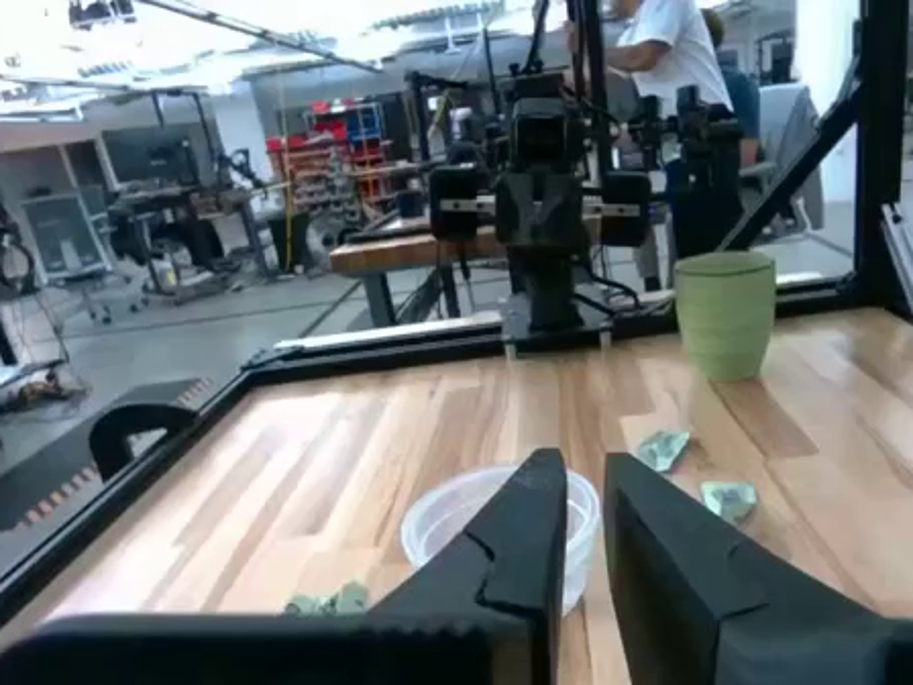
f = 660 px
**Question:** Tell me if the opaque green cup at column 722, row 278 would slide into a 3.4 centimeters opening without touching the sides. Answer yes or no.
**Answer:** no

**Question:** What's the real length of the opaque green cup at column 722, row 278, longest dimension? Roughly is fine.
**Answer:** 12 centimeters

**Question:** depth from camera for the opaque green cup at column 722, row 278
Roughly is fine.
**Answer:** 56 centimeters

